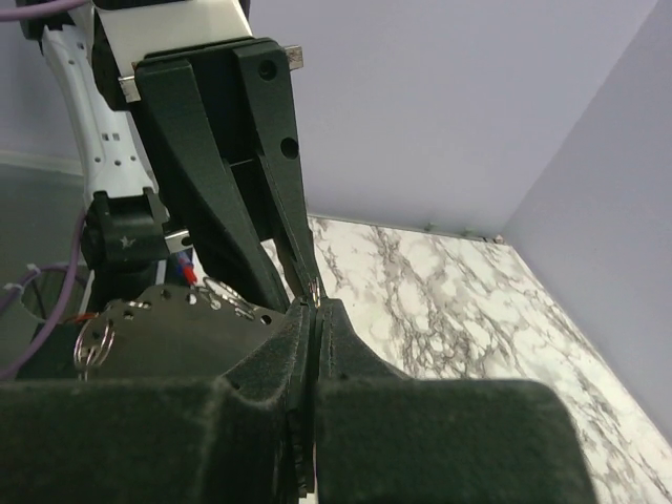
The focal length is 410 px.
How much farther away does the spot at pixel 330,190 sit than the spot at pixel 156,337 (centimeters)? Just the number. 67.8
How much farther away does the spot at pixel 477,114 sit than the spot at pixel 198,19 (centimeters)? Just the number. 62.1
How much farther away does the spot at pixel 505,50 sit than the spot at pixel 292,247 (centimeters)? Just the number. 54.6
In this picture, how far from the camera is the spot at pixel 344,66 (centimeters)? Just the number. 67.4
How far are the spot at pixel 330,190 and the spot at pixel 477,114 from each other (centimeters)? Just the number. 31.8
